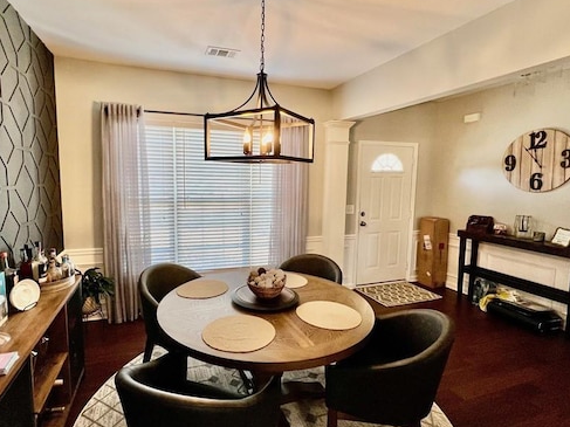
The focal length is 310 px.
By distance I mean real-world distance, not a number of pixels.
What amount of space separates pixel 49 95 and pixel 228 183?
1.97 metres

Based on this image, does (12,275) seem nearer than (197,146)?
Yes

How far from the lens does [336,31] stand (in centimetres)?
247

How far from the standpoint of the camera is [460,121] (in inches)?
180

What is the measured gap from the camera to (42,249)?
228cm

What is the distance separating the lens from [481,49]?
234cm

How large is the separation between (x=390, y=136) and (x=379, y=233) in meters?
1.40

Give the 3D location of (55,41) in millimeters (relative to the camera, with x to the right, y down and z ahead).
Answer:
(-1996, -1493, 2433)

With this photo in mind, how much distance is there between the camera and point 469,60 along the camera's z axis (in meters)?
2.42

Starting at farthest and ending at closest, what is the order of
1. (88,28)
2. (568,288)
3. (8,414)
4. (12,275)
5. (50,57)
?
(568,288) → (50,57) → (88,28) → (12,275) → (8,414)

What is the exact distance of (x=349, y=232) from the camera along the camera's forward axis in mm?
4431

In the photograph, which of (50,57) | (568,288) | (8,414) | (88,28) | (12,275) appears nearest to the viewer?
(8,414)

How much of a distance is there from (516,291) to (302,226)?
8.52ft

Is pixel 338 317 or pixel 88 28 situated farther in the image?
pixel 88 28

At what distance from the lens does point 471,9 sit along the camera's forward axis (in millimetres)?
2233

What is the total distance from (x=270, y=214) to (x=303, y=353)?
8.41 feet

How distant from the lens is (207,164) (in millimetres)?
3528

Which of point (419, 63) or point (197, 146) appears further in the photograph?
point (197, 146)

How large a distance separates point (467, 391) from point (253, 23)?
3.15 meters

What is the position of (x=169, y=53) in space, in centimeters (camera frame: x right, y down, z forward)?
(-110, -150, 275)

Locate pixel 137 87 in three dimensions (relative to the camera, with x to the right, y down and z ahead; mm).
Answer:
(-1584, -1347, 3093)

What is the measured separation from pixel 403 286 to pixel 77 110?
4.69 meters

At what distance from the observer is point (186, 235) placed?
352 centimetres
